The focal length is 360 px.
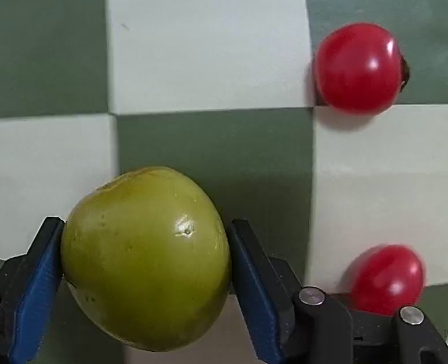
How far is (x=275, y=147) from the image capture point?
0.408ft

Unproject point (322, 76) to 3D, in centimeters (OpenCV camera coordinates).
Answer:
(3.2, -3.2, 10.7)

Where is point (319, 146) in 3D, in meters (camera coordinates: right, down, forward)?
(0.034, -0.011, 0.122)

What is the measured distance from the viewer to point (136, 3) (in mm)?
120

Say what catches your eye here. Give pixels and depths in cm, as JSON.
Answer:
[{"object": "smooth green apple", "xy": [145, 258], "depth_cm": 9.0}]

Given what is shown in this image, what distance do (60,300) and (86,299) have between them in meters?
0.067

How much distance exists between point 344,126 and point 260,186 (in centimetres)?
3.7

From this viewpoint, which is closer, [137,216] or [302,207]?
[137,216]

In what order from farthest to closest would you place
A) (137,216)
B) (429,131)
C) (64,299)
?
(64,299) → (429,131) → (137,216)

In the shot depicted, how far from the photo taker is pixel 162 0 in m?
0.119

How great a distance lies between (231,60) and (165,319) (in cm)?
8.7

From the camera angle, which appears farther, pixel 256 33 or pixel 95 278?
pixel 256 33

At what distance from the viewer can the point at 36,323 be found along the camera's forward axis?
0.077 meters

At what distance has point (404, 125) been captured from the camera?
0.383 feet

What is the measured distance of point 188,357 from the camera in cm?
14.7

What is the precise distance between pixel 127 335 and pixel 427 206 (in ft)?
0.371

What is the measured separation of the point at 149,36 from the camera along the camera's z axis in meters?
0.122

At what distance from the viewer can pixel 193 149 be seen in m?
0.128
